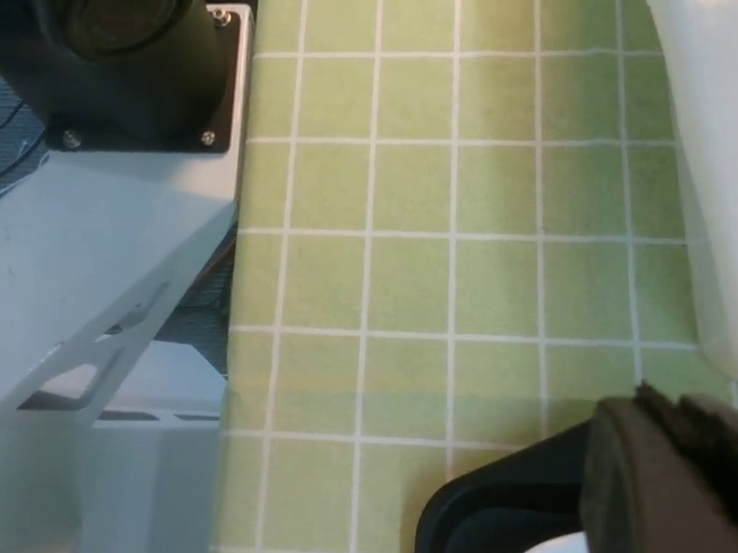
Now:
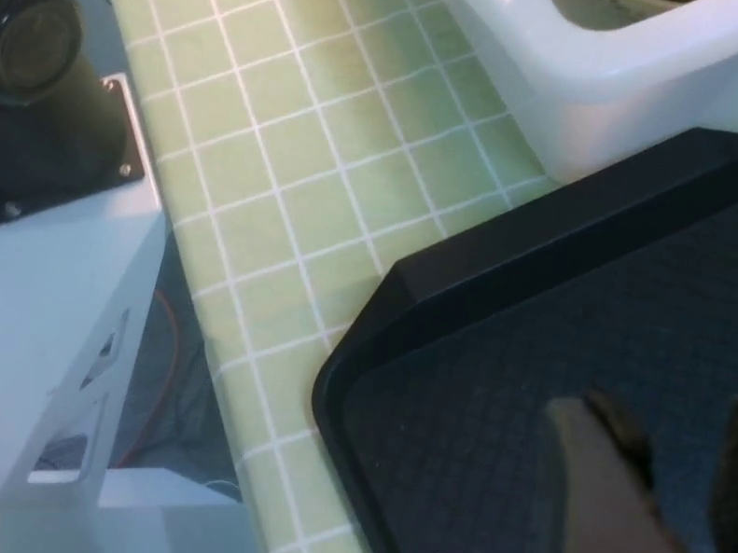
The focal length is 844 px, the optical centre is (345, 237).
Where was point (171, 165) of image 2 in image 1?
[261, 152]
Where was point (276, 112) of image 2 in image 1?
[404, 130]
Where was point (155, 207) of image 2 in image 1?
[227, 196]
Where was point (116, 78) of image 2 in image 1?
[236, 10]
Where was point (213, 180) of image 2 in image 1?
[301, 190]
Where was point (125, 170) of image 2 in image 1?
[208, 137]
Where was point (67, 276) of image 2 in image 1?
[111, 230]
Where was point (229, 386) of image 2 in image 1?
[232, 459]
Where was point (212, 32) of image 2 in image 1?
out of view
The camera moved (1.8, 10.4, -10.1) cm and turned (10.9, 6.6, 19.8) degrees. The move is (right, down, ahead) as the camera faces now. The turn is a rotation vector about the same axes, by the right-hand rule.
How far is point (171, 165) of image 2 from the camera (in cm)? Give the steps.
Match in image 1: (261, 152)
Lens distortion: small
Corrected for the turn = (261, 152) rotated by (-10.9, -6.6, -19.8) degrees = (166, 361)
Shift in y = 361 - 165 = 196 px
Pixels from centre = 361 - 237 = 124 px
Depth = (focal length × move down - pixels from centre × move ahead) / shift = (844 × 10.4 - 124 × (-10.1)) / 196 = (8777.6 - (-1252.4)) / 196 = 10030 / 196 = 51.2 cm
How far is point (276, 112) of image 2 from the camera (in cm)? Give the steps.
Match in image 1: (404, 130)
Lens distortion: small
Corrected for the turn = (404, 130) rotated by (-10.9, -6.6, -19.8) degrees = (296, 291)
Shift in y = 291 - 112 = 179 px
Pixels from centre = 291 - 237 = 54 px
Depth = (focal length × move down - pixels from centre × move ahead) / shift = (844 × 10.4 - 54 × (-10.1)) / 179 = (8777.6 - (-545.4)) / 179 = 9323 / 179 = 52.1 cm
